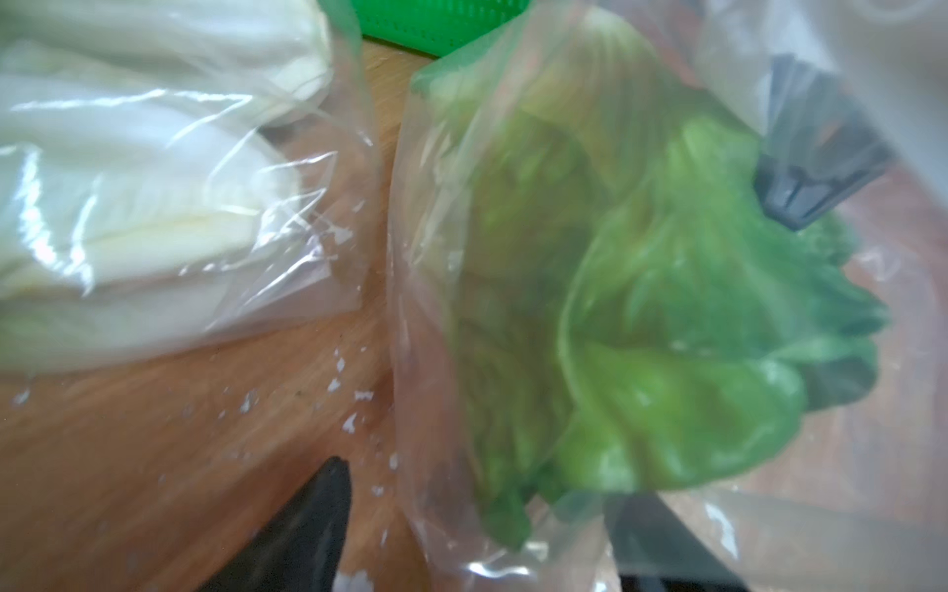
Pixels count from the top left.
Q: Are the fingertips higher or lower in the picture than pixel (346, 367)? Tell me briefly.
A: The fingertips are lower in the picture.
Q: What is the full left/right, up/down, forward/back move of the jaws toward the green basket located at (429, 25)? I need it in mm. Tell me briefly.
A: 36 mm to the left, 137 mm up and 233 mm forward.
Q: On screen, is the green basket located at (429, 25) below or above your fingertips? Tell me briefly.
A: The green basket located at (429, 25) appears above the fingertips in the image.
